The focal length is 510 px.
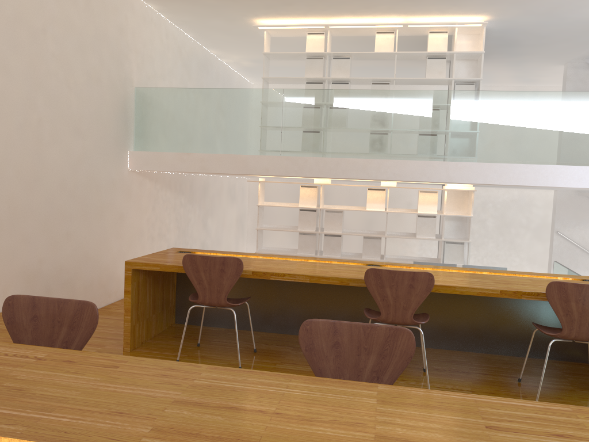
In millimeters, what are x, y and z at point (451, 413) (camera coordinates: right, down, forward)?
(387, 476, 1261)

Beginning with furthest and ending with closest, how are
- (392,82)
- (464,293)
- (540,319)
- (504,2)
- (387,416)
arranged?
(392,82), (504,2), (540,319), (464,293), (387,416)

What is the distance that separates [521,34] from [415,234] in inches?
121

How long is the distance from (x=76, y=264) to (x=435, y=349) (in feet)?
11.8

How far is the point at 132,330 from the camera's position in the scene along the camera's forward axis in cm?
338

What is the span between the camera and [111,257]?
584 cm

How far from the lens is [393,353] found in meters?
1.69

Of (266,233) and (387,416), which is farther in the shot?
(266,233)

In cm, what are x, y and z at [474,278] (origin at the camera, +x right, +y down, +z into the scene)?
(114, 36, 322)

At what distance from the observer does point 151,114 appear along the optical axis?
6126 millimetres

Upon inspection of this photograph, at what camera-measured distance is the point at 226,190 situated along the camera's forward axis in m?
9.83

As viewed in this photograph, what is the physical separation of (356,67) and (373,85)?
266 centimetres

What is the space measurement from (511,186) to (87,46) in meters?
5.39

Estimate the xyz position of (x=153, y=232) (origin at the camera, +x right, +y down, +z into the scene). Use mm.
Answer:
(-1896, 151, 6850)

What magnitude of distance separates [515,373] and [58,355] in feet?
9.19

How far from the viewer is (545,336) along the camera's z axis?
357cm

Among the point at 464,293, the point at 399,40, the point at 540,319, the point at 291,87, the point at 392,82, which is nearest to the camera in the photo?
the point at 464,293

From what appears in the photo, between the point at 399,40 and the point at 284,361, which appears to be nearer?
the point at 284,361

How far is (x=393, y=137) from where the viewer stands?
563cm

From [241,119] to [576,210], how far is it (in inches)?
232

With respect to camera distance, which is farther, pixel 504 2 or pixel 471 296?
pixel 504 2

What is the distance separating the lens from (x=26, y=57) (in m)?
4.32

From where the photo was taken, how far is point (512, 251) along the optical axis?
34.3 feet
